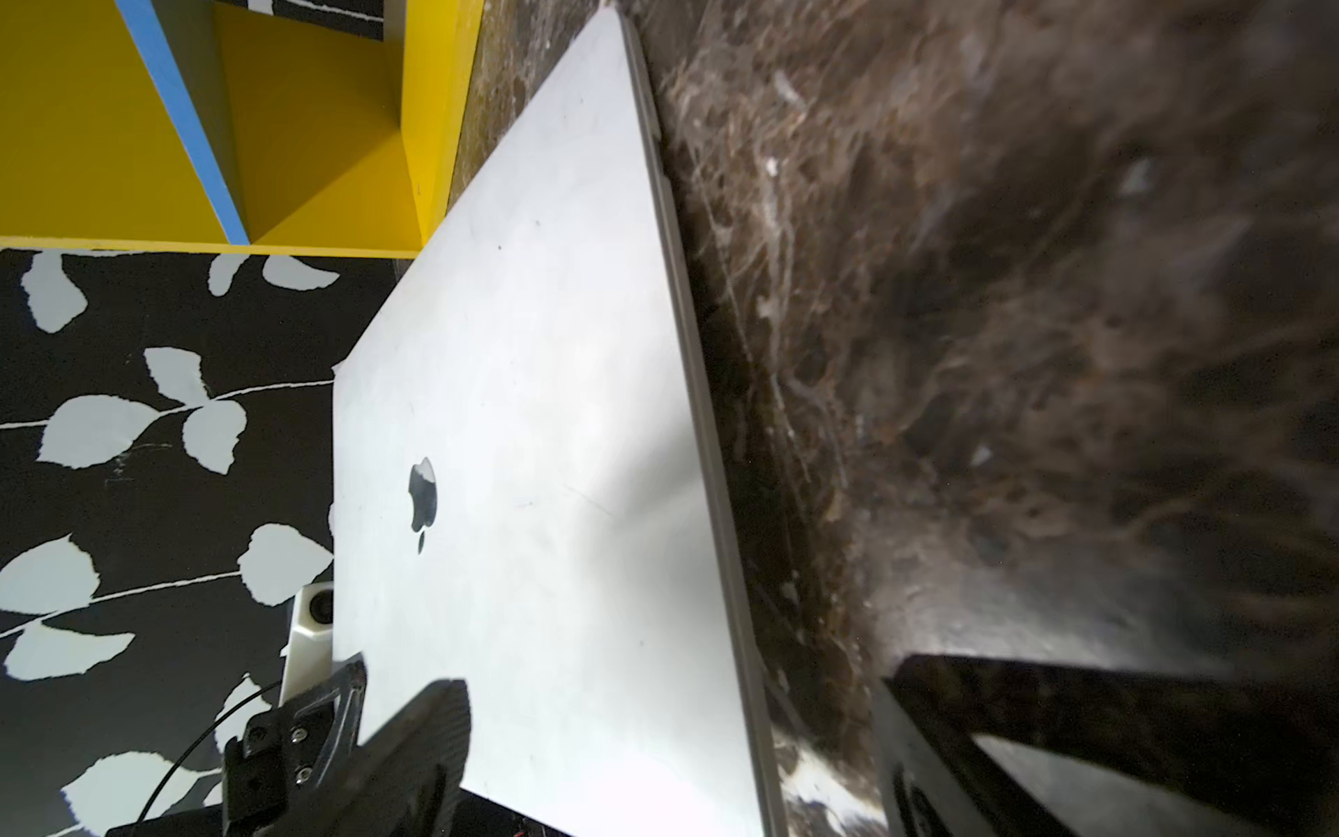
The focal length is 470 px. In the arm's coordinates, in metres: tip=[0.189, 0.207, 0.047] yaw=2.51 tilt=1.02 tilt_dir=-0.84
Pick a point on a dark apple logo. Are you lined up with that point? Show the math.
Dark apple logo: pixel (420, 475)
Where the gripper would land if it went straight down: (717, 671)
Error right in the picture ~ -0.179 m
Error up in the picture ~ -0.011 m (as if seen from straight overhead; perspective puts the point's pixel above the landing spot)
Picture right, in the arm's axes = (cos(yaw), sin(yaw)) = (cos(2.51), sin(2.51)) = (-0.807, 0.590)
Picture up, in the arm's axes = (-sin(yaw), cos(yaw)) = (-0.590, -0.807)
Move = error right * picture right + error up * picture up = -0.179 * (-0.807, 0.590) + (-0.011) * (-0.590, -0.807) = (0.151, -0.097) m
Goal = tip + move = (0.189, 0.207) + (0.151, -0.097) = (0.340, 0.110) m
Distance to move = sqrt(0.151**2 + (-0.097)**2) = 0.179 m
Lined up (within 0.02 m)? 0.179 >= 0.02, so no
